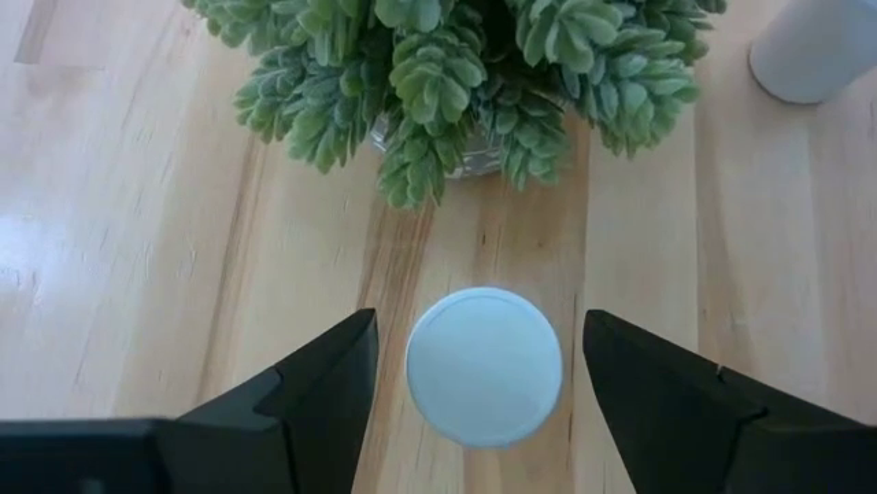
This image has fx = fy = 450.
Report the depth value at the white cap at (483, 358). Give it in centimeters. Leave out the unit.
10.3
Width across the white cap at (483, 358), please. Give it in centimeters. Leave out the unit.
3.6
